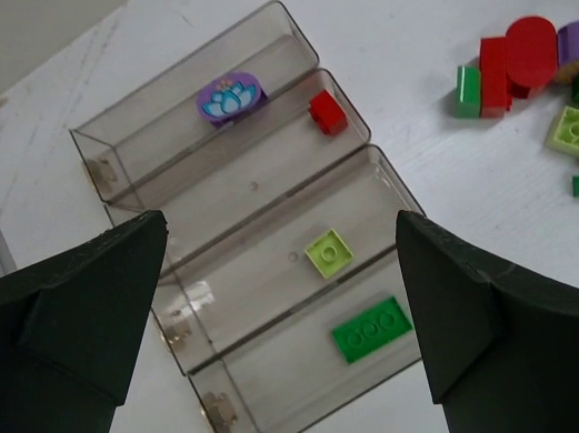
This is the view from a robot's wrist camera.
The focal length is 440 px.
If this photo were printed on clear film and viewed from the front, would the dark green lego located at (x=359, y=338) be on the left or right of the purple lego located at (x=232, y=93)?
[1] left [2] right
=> [2]
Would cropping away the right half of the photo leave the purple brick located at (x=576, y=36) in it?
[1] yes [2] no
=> [2]
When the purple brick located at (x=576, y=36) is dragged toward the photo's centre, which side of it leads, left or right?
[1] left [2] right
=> [1]
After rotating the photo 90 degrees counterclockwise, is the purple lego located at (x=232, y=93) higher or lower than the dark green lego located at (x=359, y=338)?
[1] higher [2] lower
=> [2]
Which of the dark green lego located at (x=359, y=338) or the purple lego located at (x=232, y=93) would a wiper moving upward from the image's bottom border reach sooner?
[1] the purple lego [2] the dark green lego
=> [2]
